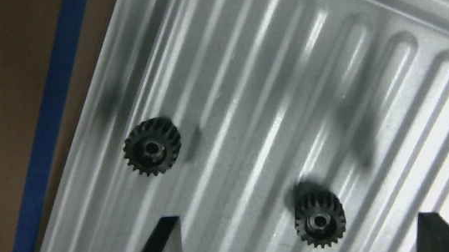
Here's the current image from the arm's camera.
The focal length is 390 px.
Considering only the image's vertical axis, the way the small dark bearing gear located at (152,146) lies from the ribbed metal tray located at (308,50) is down.
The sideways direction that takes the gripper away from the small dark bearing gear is right.
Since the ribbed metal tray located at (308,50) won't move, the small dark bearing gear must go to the right in the image to meet it.
